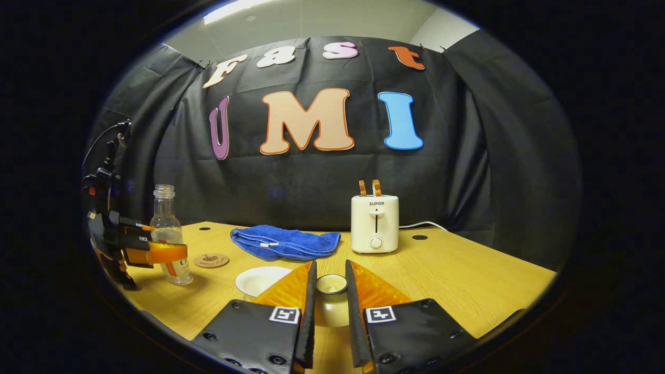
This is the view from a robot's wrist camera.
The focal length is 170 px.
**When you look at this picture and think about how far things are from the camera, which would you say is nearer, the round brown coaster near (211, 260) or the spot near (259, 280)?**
the spot near (259, 280)

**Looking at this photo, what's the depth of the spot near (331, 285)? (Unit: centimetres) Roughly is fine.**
about 11 centimeters

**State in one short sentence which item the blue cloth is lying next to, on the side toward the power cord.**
The blue cloth is next to the white toaster.

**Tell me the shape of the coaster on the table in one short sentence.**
The coaster is round and flat.

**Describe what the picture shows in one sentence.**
A fisheye view shows a gripper's two orange-lined jaws over a wooden table with a toaster, a blue cloth, a glass bottle, a coaster and a white bowl, in front of a black curtain with letters spelling "Fast UMI".

